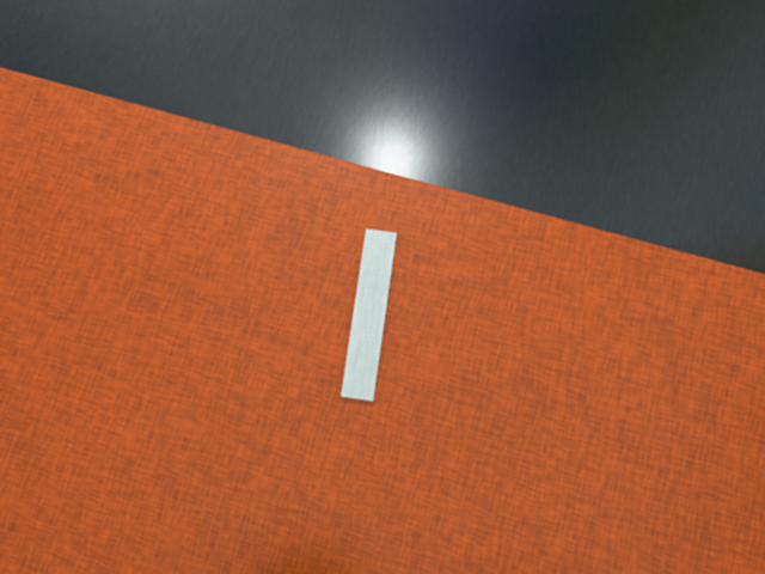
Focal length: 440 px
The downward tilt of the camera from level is 81°.
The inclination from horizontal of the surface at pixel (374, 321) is 0°.
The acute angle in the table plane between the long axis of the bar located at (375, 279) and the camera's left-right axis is 82°.
